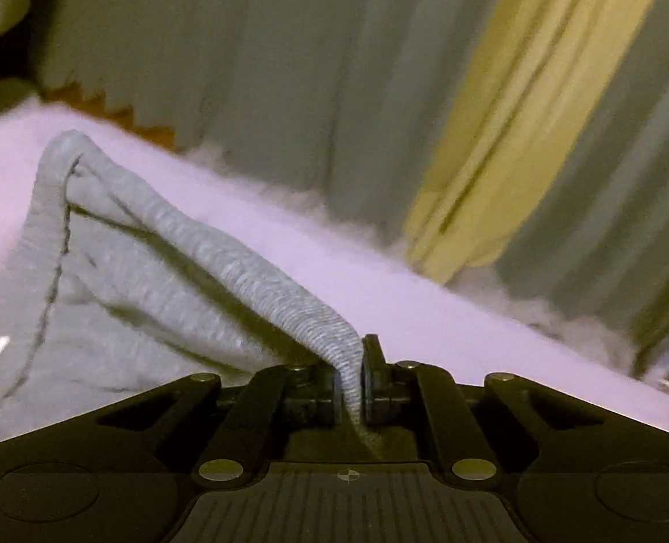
Looking at this photo, what's the depth of the pale pink cover at (438,311)?
roughly 39 cm
Tell which is farther away: the spot at (652,118) or the spot at (655,269).
the spot at (655,269)
So how far away from us is the spot at (490,172) in this picture?
roughly 99 cm
Where along the depth axis is the spot at (610,338), counting from the camera?
roughly 123 cm
Tell me if the spot at (105,488) is nearer to the camera than 10 cm.
yes
Guess how far the spot at (274,125) is from the lens.
roughly 108 cm
